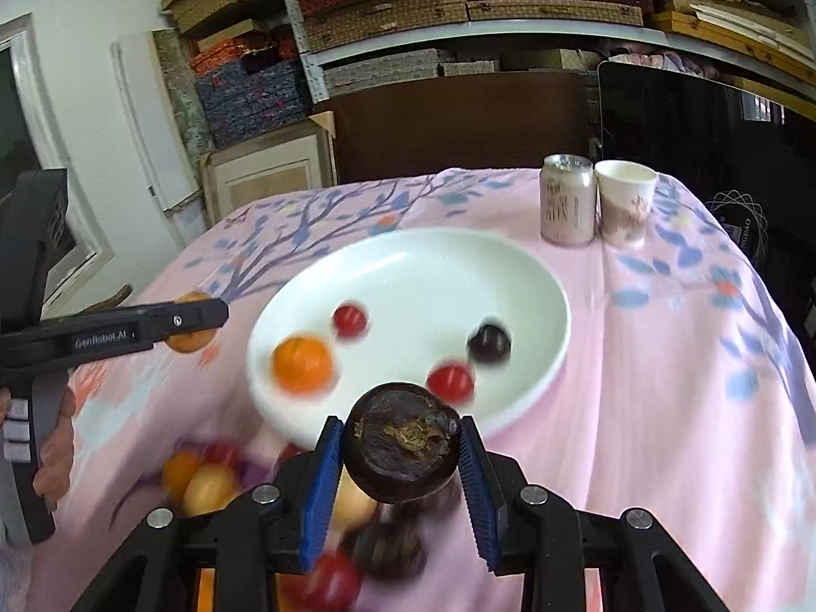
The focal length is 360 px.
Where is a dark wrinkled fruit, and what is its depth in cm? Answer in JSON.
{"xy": [400, 433], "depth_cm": 11.2}
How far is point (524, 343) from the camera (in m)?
0.264
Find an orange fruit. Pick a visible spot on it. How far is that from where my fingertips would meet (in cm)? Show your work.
Where the fingertips would meet: at (404, 435), depth ≈ 12.9 cm
Orange fruit: at (302, 362), depth ≈ 24.8 cm
Ahead = object depth - fingertip depth = 24.8 - 12.9 = 11.9 cm
Right of the fingertips ≈ -7.0 cm
Down from the fingertips ≈ -1.7 cm
Distance = sqrt(ahead^2 + right^2 + down^2) = sqrt(11.9^2 + (-7.0)^2 + (-1.7)^2) = 13.9 cm
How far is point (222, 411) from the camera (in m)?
0.286
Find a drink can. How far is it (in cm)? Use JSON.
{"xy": [567, 182], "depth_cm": 31.6}
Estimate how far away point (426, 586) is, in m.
0.162
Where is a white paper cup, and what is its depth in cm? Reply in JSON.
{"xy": [626, 184], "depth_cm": 28.8}
